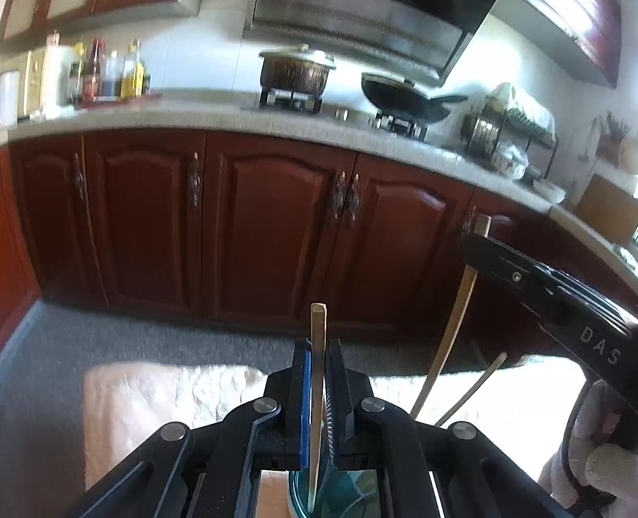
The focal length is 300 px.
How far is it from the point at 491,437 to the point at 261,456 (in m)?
0.453

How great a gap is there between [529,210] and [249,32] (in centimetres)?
129.5

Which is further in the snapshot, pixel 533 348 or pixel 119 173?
pixel 533 348

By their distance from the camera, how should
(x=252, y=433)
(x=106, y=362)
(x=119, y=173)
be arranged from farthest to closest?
(x=106, y=362) → (x=119, y=173) → (x=252, y=433)

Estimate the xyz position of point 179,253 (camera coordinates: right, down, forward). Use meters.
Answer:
(-0.437, -0.021, 0.860)

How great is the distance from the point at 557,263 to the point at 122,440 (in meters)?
1.252

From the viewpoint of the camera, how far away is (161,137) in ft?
2.182

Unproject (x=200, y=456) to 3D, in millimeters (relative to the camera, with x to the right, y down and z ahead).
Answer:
(-31, 50, 59)

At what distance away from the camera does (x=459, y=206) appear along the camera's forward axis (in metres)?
0.869

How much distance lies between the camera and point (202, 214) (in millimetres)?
802

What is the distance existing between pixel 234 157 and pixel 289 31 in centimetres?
70.8

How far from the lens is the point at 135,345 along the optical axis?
92.6 cm

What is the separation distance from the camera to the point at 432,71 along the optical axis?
42.22 inches

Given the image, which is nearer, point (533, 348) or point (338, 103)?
point (533, 348)

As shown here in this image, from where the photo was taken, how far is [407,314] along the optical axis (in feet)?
3.601

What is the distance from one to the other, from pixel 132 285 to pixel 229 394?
0.831 m

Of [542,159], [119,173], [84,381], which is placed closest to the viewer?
[84,381]

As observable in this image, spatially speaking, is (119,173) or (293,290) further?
(293,290)

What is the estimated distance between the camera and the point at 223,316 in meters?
1.020

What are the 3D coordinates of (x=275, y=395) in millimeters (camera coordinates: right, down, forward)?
(-13, 42, 84)

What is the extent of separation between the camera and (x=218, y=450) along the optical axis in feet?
0.187

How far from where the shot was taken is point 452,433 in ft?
0.202

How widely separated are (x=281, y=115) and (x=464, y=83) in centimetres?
100.1
